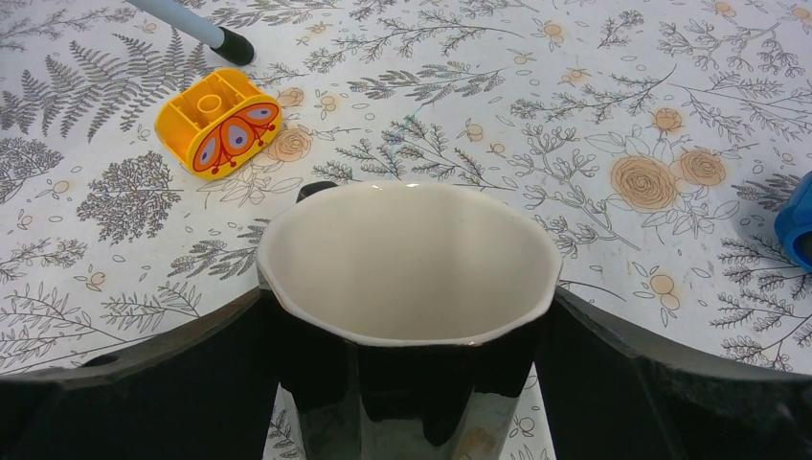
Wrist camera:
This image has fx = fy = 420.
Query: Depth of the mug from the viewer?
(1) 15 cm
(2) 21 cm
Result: (1) 15 cm
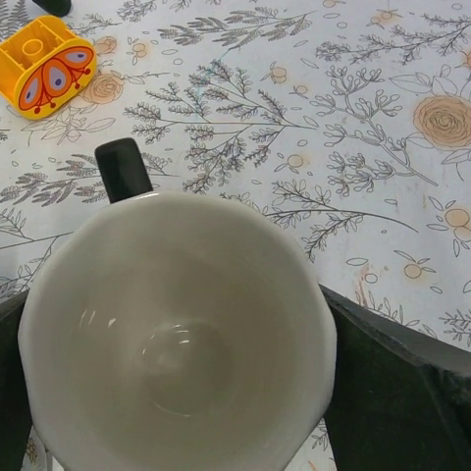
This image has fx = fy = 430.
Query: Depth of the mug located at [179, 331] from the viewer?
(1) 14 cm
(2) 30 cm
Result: (1) 14 cm
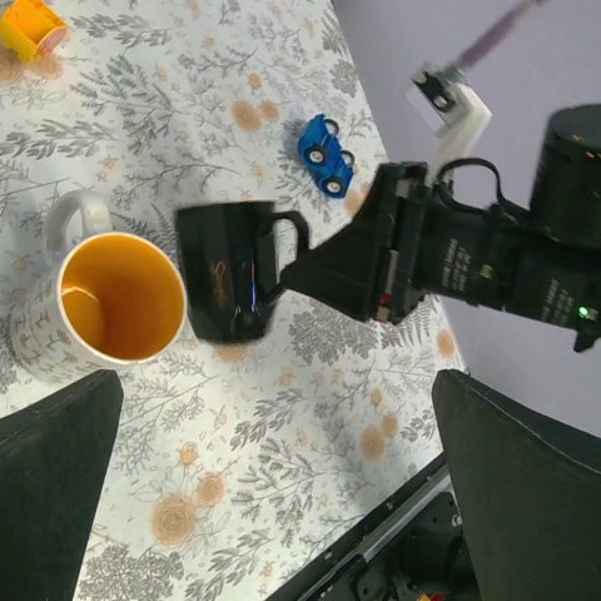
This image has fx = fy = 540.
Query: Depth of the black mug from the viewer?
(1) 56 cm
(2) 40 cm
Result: (2) 40 cm
